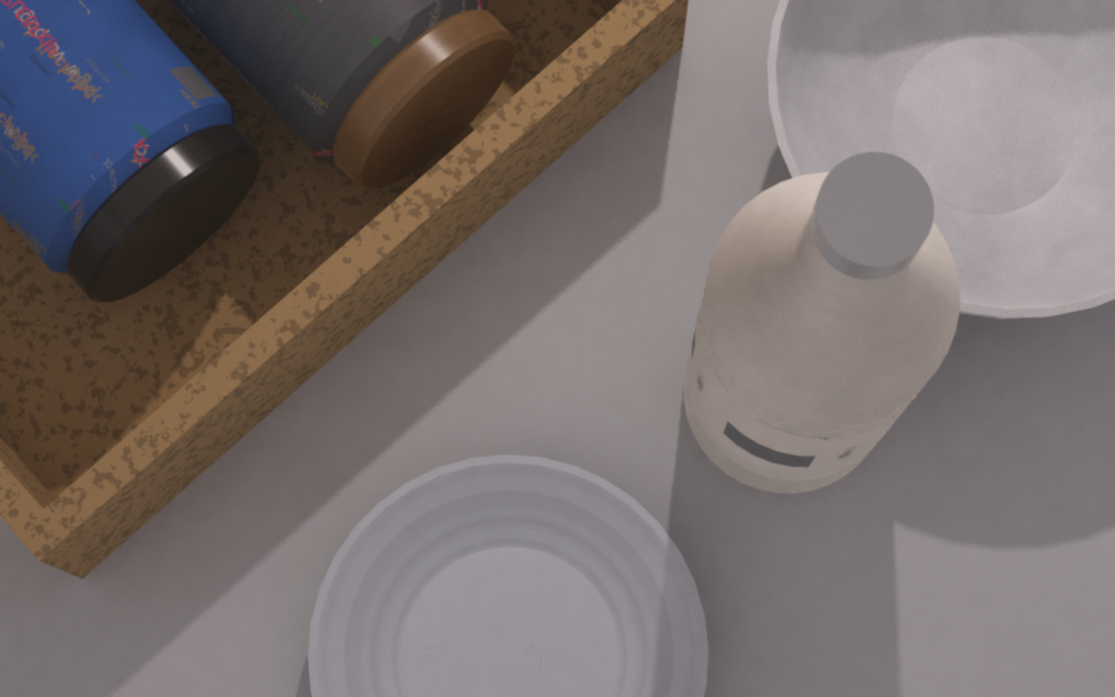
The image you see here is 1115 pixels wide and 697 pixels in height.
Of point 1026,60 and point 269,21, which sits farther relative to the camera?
point 1026,60

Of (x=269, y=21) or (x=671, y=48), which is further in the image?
(x=671, y=48)

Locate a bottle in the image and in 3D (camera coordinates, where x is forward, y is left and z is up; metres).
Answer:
[820, 323], at (0.713, -0.074, 0.007)

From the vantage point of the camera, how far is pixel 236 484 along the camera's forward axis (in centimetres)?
94.0

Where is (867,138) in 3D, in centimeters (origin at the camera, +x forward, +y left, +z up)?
(95.3, -11.6, 7.9)

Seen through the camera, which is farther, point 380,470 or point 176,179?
point 380,470

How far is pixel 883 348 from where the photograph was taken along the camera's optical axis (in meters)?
0.725

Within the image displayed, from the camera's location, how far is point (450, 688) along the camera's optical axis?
3.026 ft

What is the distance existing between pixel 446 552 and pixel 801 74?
218 millimetres

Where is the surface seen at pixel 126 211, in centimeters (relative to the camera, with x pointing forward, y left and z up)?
(87.1, 14.8, 4.7)

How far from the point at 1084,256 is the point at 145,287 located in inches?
13.66

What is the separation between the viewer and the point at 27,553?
3.074 ft

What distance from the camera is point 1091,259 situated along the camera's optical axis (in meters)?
0.924

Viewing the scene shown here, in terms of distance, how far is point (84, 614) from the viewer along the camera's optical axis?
93.3cm

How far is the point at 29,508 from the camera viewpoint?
34.03 inches

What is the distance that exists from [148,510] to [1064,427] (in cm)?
33.8

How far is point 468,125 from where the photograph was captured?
3.096ft

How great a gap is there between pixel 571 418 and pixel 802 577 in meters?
0.103
